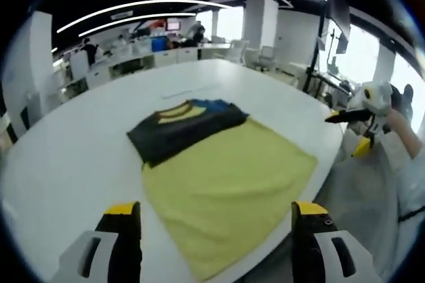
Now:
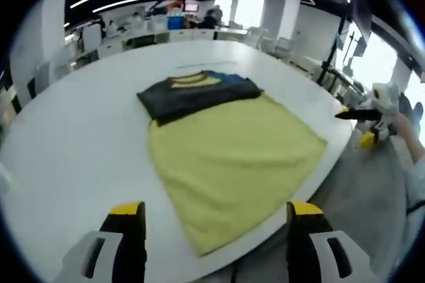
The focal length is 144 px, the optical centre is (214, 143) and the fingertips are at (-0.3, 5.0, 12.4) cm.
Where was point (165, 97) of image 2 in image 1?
[154, 136]
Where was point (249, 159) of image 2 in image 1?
[239, 191]
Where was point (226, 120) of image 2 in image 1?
[214, 153]
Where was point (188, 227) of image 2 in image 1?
[188, 258]
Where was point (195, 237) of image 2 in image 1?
[196, 266]
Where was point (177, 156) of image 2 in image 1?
[172, 196]
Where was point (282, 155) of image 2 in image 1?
[272, 182]
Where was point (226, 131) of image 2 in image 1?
[215, 166]
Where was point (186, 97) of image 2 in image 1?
[174, 133]
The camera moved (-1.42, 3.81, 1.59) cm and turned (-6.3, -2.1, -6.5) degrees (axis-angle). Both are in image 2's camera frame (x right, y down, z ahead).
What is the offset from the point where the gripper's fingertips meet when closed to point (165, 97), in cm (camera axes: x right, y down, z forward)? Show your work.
Same point in image 1: (154, 136)
Lens distortion: too large to triangulate
Depth ≈ 31.2 cm
Right of the camera ≈ -11.4 cm
Down from the camera ≈ -10.6 cm
Offset = (right, down, depth) − fingertips = (-11.4, -10.6, 31.2) − (-0.3, 5.0, 12.4) = (-11.1, -15.6, 18.8) cm
If I closed now, would that point be between the fingertips? no
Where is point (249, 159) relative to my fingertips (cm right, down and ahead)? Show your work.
Same point in image 1: (239, 191)
Lens distortion: too large to triangulate
Depth ≈ 24.0 cm
Right of the camera = (x − centre x) × depth / focal length = (249 − 214) × 24.0 / 144 = 5.8 cm
Down from the camera = (y − centre y) × depth / focal length = (159 − 143) × 24.0 / 144 = 2.7 cm
Offset = (right, down, depth) − fingertips = (5.8, 2.7, 24.0) − (-0.3, 5.0, 12.4) = (6.1, -2.3, 11.6) cm
If I closed now, would that point be between the fingertips? no
